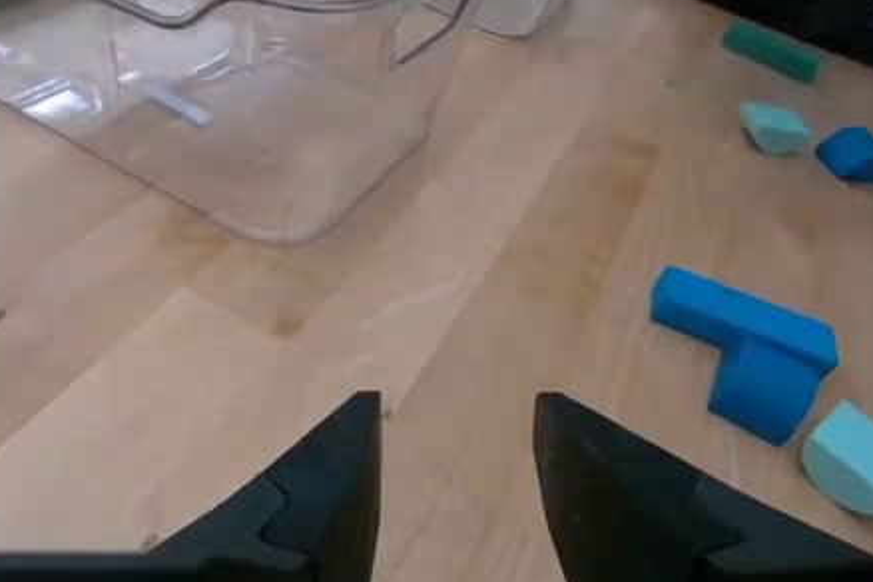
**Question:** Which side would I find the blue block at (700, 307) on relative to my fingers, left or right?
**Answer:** Right

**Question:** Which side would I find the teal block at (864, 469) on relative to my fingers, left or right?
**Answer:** Right

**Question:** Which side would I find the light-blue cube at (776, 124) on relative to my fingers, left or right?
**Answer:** Right

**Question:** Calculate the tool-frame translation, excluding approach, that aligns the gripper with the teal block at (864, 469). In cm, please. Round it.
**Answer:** Right 15 cm; down 7 cm

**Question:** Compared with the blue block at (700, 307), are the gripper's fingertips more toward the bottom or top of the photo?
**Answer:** Bottom

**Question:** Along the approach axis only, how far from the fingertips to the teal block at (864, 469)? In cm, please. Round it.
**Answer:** 10 cm

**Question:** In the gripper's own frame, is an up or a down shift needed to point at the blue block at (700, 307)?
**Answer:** Down

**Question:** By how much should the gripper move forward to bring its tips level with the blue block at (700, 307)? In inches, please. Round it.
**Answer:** 6 in

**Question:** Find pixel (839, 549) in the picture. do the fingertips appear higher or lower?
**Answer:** Higher

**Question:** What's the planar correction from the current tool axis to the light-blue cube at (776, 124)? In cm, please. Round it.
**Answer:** Right 22 cm; up 3 cm

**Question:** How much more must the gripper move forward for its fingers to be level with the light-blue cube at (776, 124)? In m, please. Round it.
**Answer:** 0.31 m

